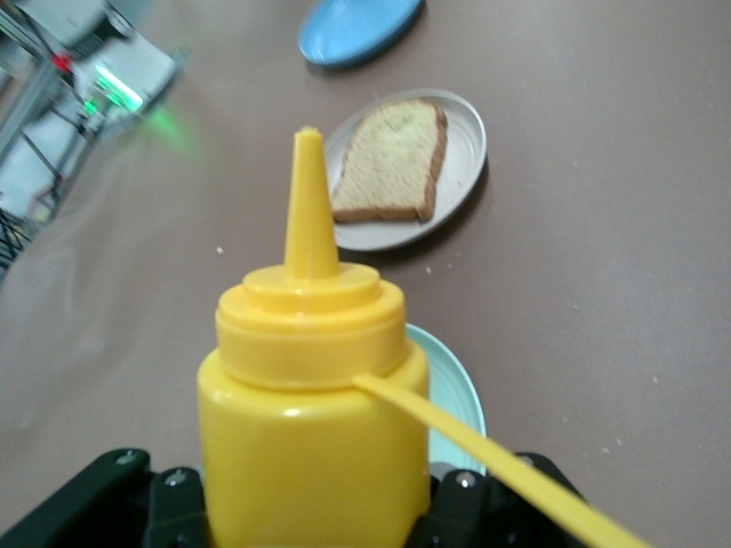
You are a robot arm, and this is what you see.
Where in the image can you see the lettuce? I can't spot any lettuce.
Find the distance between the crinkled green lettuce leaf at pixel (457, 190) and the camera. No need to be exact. I can't see the crinkled green lettuce leaf here.
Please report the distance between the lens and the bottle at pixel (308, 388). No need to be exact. I'd say 8 centimeters.
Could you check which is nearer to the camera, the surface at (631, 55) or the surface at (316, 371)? The surface at (316, 371) is nearer the lens.
